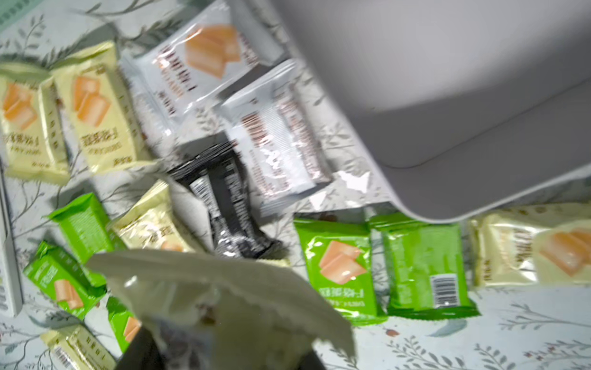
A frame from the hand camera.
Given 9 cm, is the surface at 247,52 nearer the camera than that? no
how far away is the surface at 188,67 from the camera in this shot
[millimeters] 172 mm
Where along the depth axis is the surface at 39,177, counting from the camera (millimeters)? 209 mm
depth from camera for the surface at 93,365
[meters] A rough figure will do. 0.30 m
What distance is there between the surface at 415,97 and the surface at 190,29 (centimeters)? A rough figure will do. 13 cm
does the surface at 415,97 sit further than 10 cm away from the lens yes
